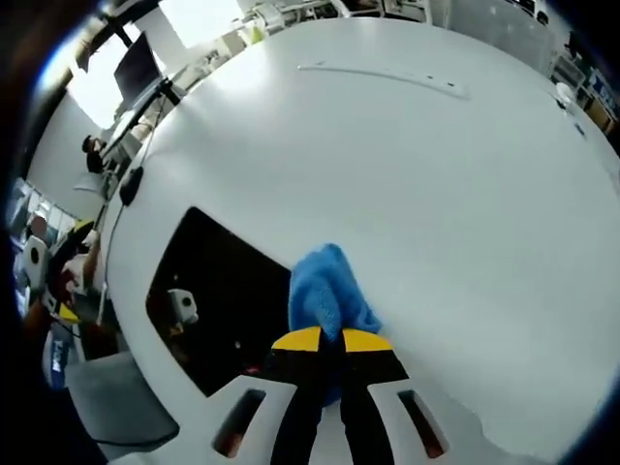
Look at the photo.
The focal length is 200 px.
**Need depth of the surface at (174, 109) from the camera.**
About 16.5 in

**Say the depth of the surface at (183, 167).**
About 10.2 in

**how far is the surface at (332, 291) from the surface at (265, 85) in real life**
About 14.4 in

**What is the distance between the surface at (174, 109) and the surface at (325, 176), measured point to point?**
About 24.4 in

**distance from camera to the surface at (332, 291)?**
About 4.7 in

**Which is the more distant of the surface at (325, 176) and the surface at (264, 404)?**
The surface at (325, 176)

